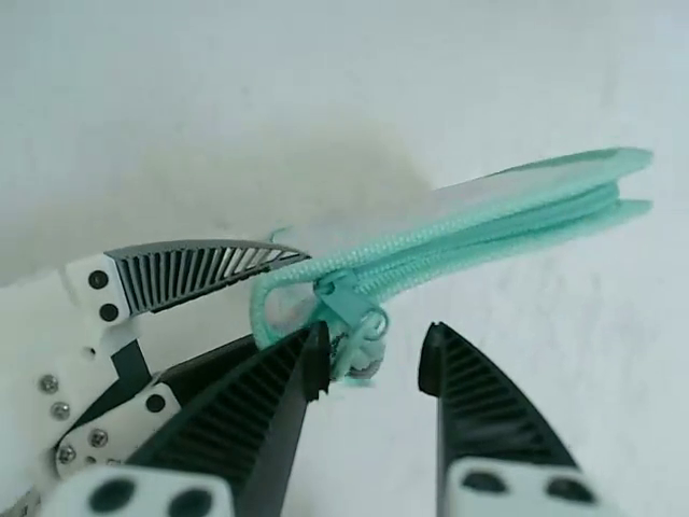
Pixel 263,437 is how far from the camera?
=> 9.0 centimetres
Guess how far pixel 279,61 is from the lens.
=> 37.7 centimetres
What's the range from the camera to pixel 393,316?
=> 33.2 centimetres
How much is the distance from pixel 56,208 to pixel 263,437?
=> 32.8 centimetres
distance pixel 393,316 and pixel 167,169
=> 19.4 centimetres
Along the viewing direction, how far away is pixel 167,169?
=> 35.4 centimetres
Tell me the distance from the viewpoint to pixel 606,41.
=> 38.4 centimetres
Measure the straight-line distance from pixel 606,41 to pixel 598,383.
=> 26.4 centimetres
